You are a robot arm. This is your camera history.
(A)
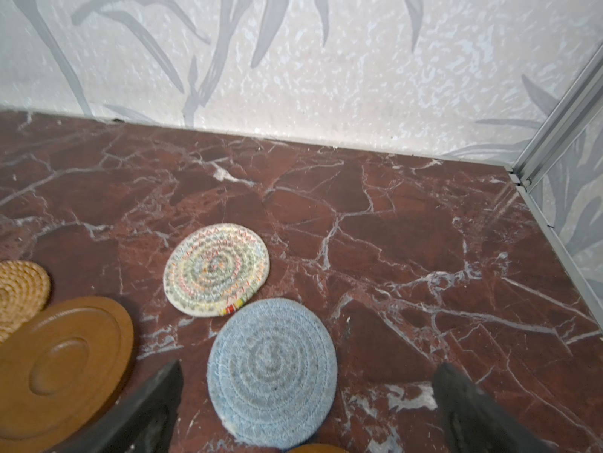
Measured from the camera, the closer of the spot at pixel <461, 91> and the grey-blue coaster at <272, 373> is the grey-blue coaster at <272, 373>.
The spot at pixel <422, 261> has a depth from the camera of eleven inches.
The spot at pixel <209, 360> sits eight inches from the camera.
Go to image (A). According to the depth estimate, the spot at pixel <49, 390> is eight inches from the camera.
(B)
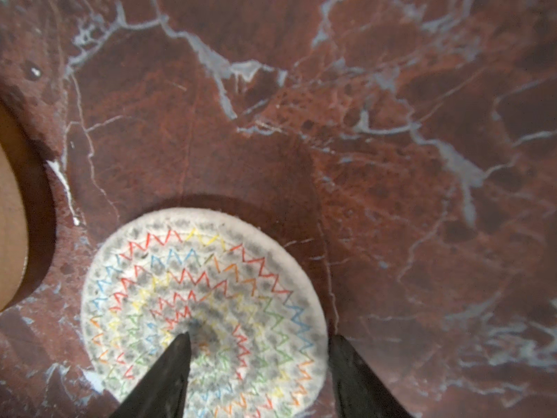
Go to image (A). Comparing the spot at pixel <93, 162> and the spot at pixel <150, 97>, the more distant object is the spot at pixel <150, 97>.
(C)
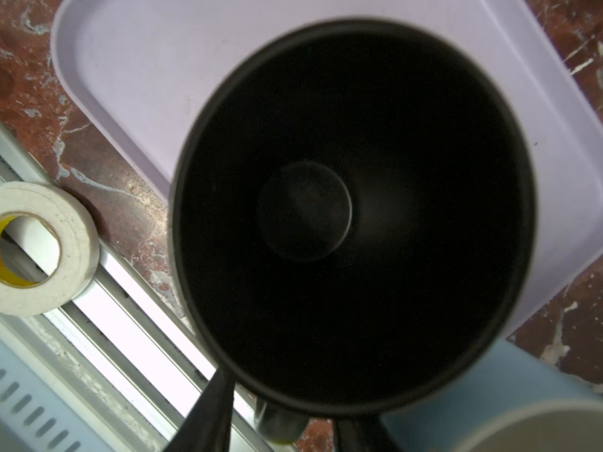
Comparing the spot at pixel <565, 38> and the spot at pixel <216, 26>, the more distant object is the spot at pixel <565, 38>.
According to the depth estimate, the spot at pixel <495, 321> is three inches from the camera.
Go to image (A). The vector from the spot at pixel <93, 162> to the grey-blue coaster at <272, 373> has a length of fifteen inches.
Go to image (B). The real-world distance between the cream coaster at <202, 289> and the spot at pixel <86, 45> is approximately four inches.
